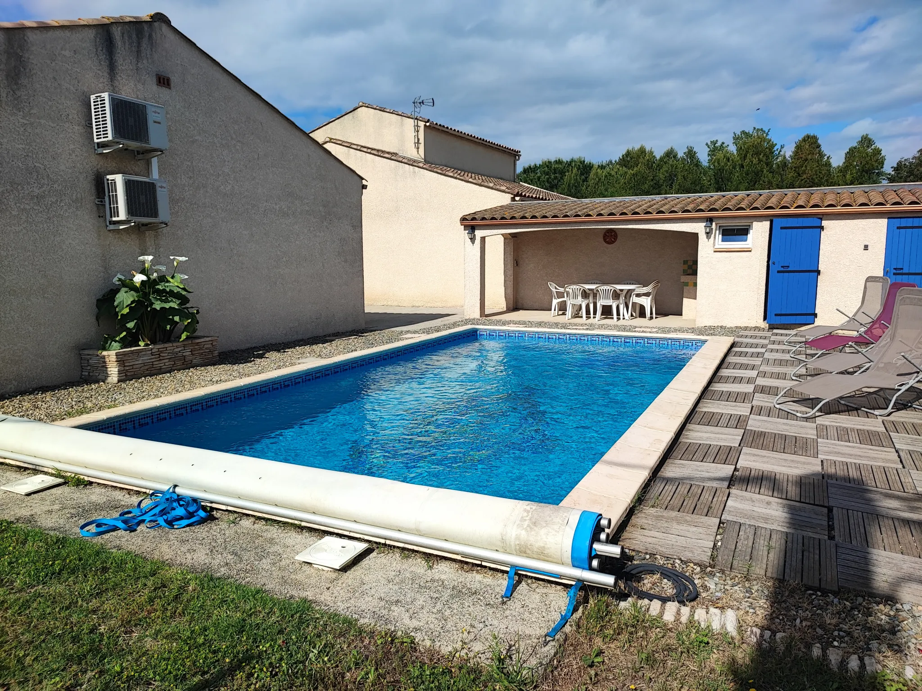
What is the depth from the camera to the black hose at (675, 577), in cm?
291.6
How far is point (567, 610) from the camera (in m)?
2.69
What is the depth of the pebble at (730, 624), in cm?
262.1
